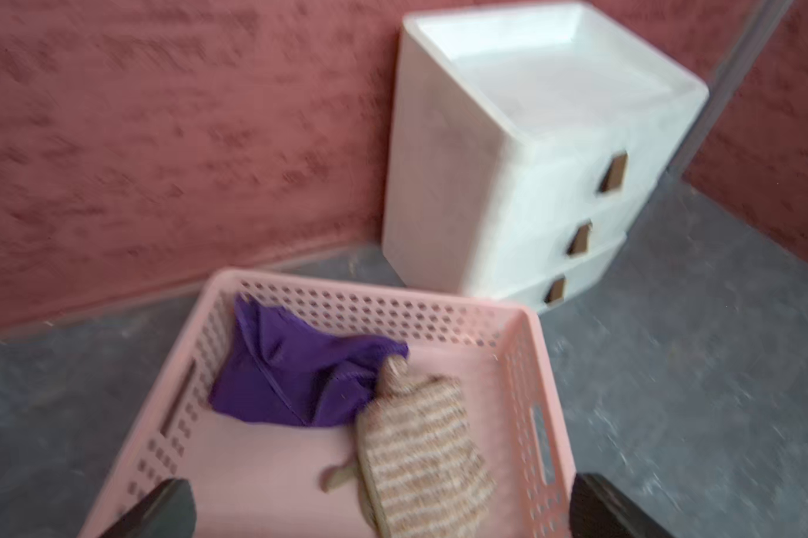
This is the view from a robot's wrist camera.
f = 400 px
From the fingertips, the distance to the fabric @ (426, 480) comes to 10.4 in.
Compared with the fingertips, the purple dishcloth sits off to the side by 3.3 in to the left.
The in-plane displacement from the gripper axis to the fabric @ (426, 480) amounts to 1.5 in to the right and 8.2 in down.
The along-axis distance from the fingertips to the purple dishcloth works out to 9.6 in.
